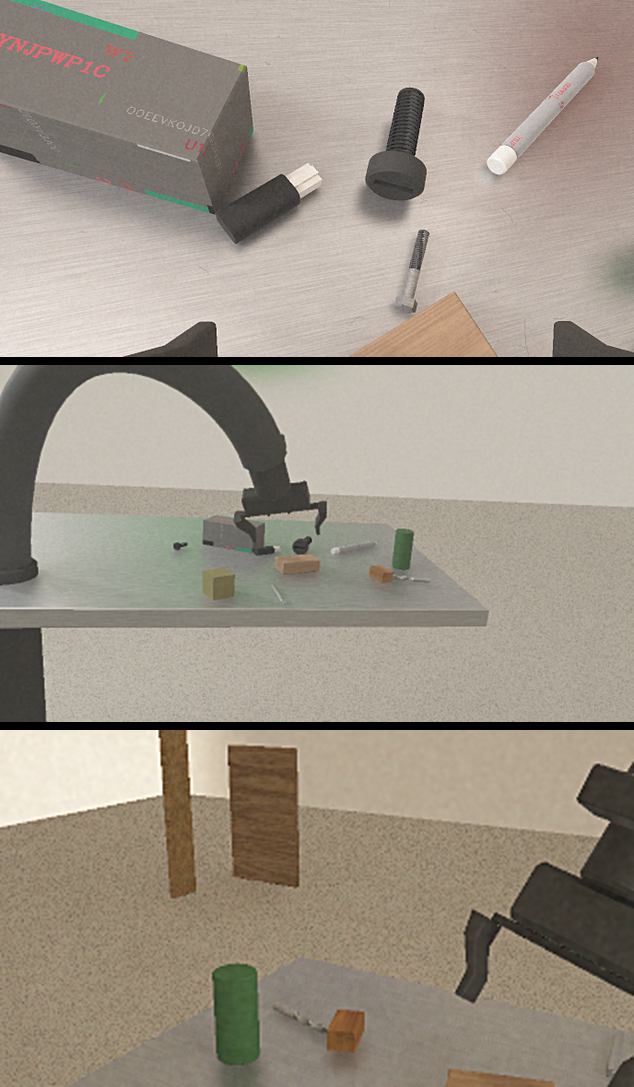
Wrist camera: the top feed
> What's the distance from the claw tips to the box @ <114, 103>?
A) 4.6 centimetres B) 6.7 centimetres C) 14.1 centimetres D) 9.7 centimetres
C) 14.1 centimetres
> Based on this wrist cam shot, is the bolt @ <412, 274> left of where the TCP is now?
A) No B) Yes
A) No
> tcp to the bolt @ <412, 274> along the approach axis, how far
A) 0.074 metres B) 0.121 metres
A) 0.074 metres
